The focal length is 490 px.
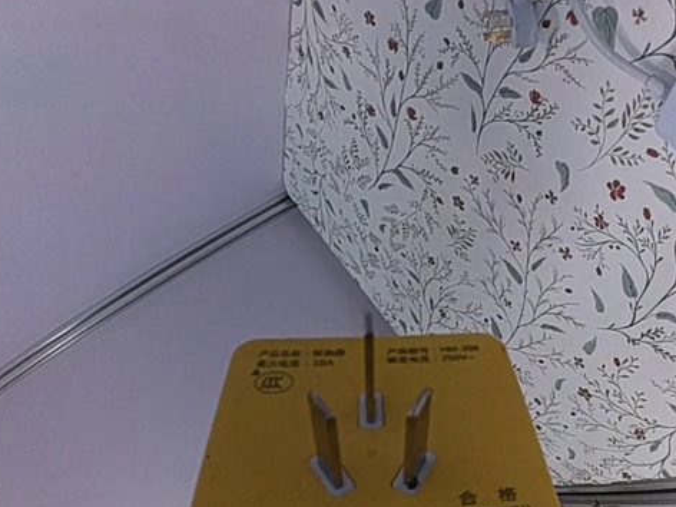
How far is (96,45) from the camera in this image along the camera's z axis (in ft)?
1.436

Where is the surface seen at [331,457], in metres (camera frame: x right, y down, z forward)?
(-0.001, 0.031, 0.070)

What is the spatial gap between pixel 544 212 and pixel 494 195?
59mm

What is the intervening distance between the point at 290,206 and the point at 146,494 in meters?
0.606

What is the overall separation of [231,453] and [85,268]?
763 mm

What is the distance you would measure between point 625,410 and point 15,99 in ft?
2.303

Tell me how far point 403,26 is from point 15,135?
422 mm

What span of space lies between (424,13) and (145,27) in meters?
0.291

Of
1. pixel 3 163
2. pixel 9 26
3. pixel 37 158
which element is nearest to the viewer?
pixel 9 26

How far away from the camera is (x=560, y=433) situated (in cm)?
54.5

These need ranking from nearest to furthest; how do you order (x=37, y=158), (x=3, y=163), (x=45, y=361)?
(x=3, y=163) → (x=37, y=158) → (x=45, y=361)

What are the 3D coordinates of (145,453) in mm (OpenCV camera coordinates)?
(-339, 340, 756)

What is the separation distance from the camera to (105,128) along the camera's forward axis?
1.767 feet

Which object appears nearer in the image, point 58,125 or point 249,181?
point 58,125

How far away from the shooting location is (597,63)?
279mm

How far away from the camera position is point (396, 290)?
75.0 centimetres

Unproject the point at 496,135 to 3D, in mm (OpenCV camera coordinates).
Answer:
(136, -104, 402)

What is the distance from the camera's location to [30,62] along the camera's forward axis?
0.397 metres

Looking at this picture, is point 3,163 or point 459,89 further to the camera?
point 3,163

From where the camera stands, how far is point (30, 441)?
0.732 meters

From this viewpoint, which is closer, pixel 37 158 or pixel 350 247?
pixel 37 158

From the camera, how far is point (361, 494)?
0.229ft

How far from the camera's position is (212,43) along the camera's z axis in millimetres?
542
